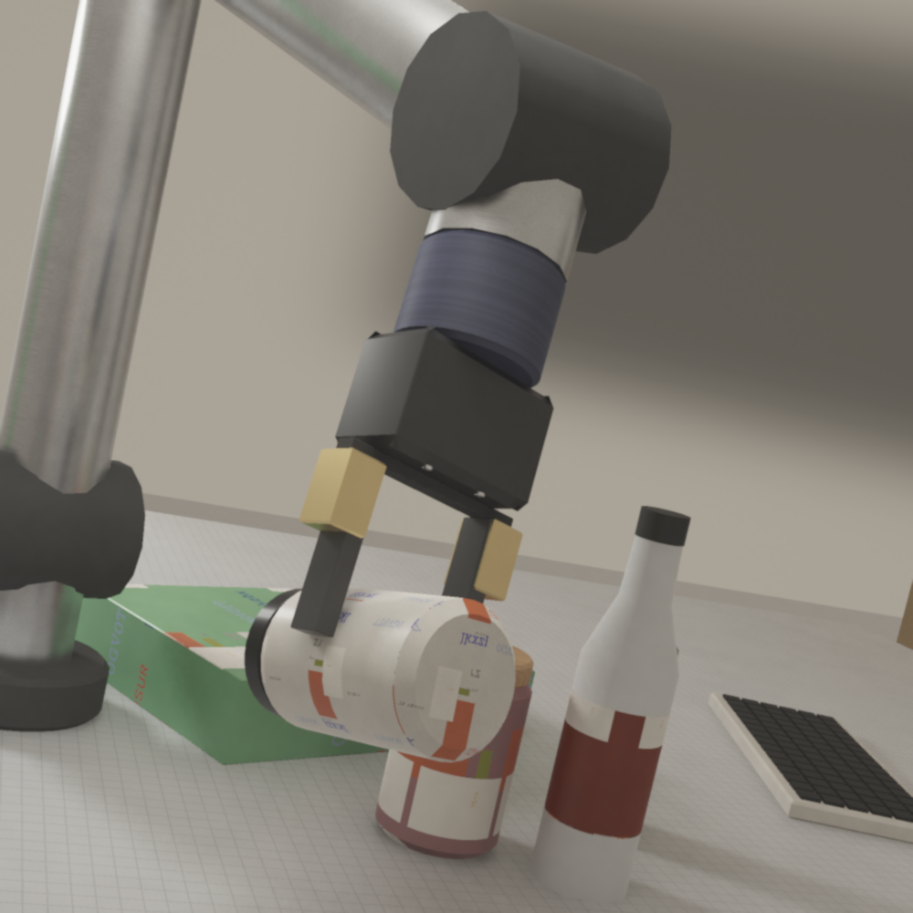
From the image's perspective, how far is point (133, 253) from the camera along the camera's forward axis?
33.80 inches

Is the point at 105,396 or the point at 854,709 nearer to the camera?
the point at 105,396

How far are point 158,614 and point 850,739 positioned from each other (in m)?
0.658

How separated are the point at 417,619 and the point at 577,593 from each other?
124.5cm

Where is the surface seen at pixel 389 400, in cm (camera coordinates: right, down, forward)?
(-3.0, -2.5, 59.4)

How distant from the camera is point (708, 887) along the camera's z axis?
852mm

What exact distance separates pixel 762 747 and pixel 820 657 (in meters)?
0.585

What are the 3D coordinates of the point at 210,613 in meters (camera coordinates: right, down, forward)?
(-0.186, 0.119, 1.017)

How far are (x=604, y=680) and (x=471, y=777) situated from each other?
3.88 inches

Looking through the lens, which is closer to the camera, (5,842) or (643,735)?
(5,842)

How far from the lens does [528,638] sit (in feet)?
4.739

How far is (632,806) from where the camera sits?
788mm

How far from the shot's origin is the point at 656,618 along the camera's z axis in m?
0.785

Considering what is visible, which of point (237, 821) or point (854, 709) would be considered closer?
point (237, 821)

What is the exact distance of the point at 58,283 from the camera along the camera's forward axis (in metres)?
0.845

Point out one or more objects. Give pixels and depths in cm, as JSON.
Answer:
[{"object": "keyboard", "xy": [817, 768], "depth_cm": 112.3}, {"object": "bottle", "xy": [614, 725], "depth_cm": 77.9}]

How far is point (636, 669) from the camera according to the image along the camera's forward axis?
776mm

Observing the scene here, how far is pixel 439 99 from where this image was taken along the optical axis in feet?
2.114
